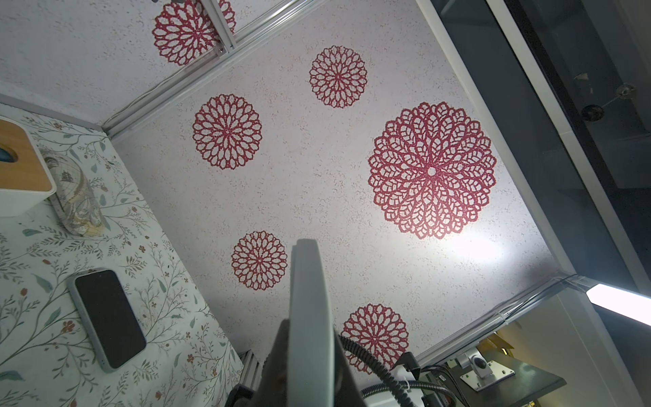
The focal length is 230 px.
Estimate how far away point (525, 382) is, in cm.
57.3
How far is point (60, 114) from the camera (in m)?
0.518
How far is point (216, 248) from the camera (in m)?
0.684
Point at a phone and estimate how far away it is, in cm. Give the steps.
Location: (109, 321)
Opposite edges: (88, 272), (126, 361)
Size in pixels = √((126 - 88)² + (361 - 272)²) = 97 px
Real size ≈ 14.7 cm
Distance from the camera = focal length · real size / size in pixels = 230 · 14.7 / 97 = 34.9 cm
